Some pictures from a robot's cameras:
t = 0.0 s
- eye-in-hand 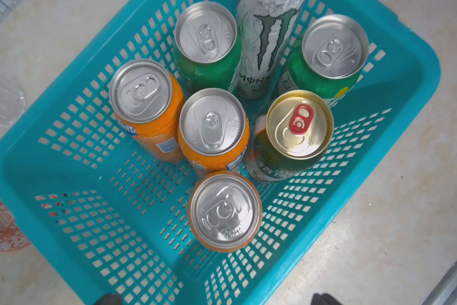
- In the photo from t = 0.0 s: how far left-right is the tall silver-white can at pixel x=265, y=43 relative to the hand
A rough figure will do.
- 51 millimetres right
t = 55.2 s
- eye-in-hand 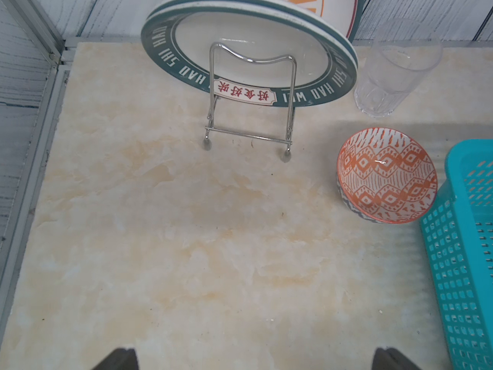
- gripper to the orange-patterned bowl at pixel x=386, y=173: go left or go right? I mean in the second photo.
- Right
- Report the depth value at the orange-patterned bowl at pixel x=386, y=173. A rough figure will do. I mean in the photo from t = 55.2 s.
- 339 millimetres
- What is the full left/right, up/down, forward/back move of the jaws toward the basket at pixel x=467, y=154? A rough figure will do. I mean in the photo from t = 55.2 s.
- 214 millimetres right, 21 millimetres up and 184 millimetres forward
